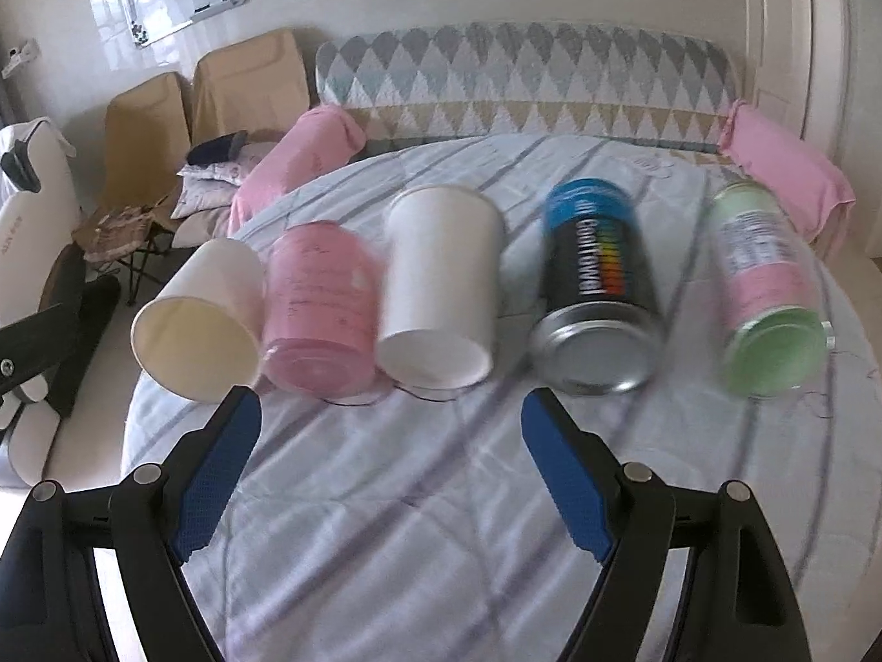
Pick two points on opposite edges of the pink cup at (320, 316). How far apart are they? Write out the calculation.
Actual size ≈ 8.7 cm
Edges: (316, 397), (326, 221)
Size in the image = √((326 − 316)² + (397 − 221)²) = 176 px
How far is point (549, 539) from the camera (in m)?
0.121
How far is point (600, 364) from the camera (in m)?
0.150
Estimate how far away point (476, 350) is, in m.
0.159
